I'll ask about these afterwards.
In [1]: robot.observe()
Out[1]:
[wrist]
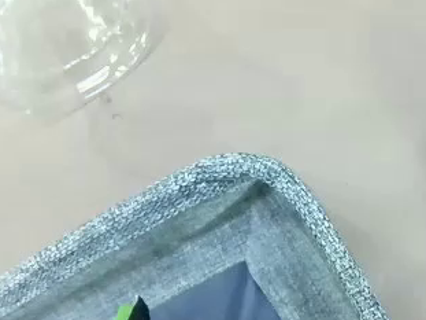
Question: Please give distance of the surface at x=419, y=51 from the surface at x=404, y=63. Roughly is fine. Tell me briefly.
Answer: approx 11mm

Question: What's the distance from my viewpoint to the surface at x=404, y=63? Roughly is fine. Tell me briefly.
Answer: Looks like 234mm.

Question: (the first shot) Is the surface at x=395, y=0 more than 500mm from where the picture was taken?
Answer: No

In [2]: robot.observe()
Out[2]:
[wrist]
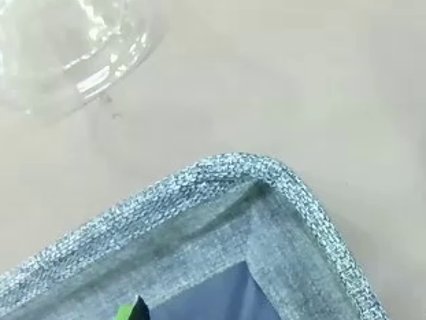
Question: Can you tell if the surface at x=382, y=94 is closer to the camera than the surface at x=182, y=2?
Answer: Yes

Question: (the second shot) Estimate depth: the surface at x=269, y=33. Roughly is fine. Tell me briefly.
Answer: Somewhere near 254mm.

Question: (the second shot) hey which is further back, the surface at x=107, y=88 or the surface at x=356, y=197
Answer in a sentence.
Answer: The surface at x=107, y=88 is the more distant one.

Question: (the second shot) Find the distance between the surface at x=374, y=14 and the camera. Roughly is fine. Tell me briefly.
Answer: Roughly 242mm from the viewpoint.

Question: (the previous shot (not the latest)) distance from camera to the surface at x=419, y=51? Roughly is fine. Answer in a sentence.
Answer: The depth is 233mm.

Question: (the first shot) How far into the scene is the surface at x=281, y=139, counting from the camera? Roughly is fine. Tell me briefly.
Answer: 243mm from the camera.

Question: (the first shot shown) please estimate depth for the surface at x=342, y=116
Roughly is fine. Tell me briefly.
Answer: Depth: 237mm.

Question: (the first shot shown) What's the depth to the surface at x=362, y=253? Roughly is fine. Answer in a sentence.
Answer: The depth is 224mm.

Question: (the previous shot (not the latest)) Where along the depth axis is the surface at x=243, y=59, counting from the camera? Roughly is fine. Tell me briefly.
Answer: 255mm from the camera.

